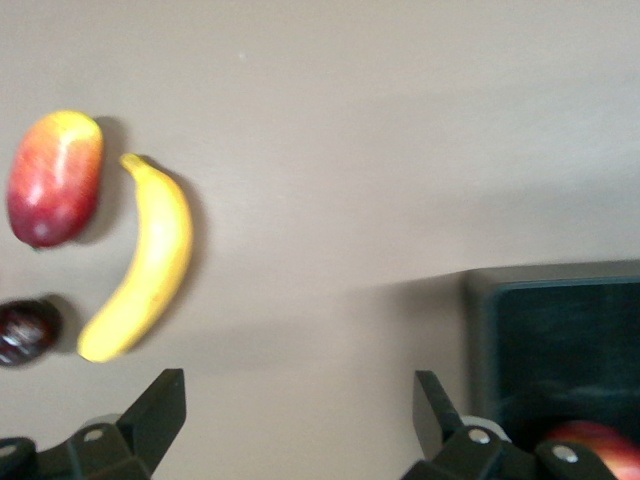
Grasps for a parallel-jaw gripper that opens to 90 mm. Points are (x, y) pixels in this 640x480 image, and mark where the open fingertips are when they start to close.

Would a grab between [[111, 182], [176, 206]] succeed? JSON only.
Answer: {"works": false, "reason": "finger_hits_object"}

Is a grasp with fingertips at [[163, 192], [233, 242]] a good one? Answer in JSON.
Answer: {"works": false, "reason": "finger_hits_object"}

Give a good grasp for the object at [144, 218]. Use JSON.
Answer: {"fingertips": [[130, 250], [198, 298]]}

